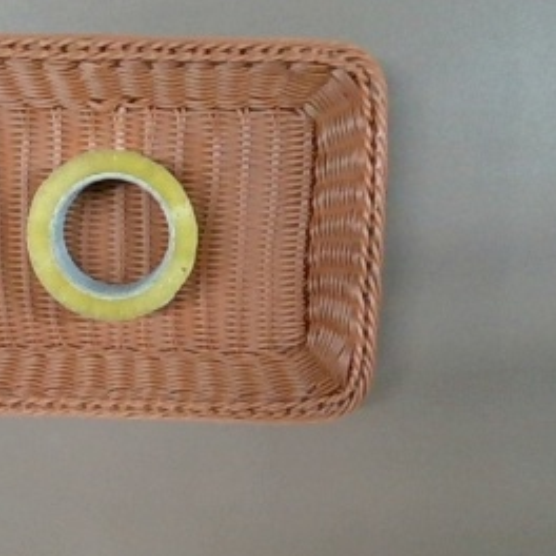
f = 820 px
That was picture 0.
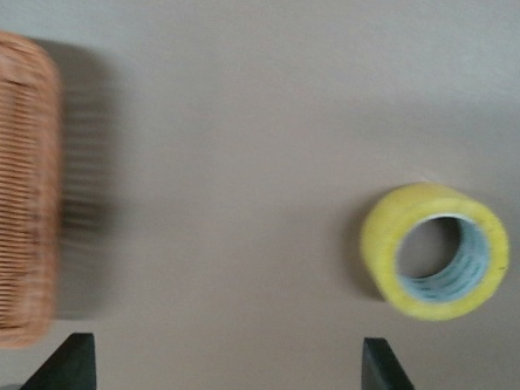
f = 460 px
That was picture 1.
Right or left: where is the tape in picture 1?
right
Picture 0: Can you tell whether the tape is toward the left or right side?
left
